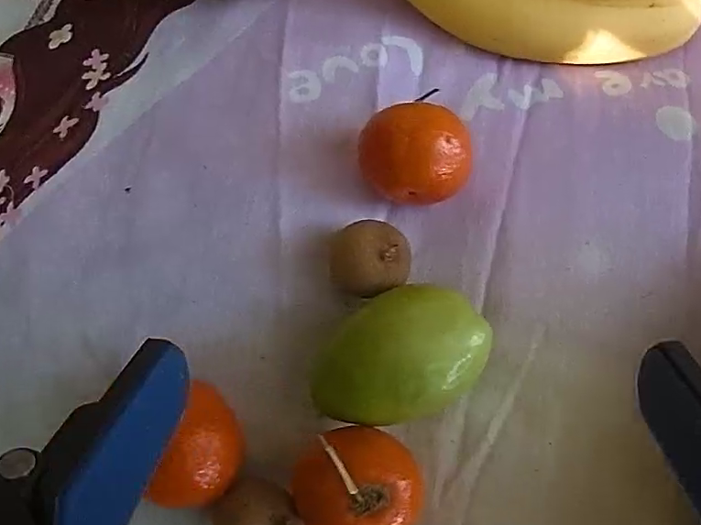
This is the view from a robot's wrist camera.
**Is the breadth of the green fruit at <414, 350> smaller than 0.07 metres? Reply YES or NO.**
YES.

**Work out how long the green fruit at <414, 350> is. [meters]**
0.053 metres.

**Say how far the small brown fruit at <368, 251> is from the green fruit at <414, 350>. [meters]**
0.034 metres.

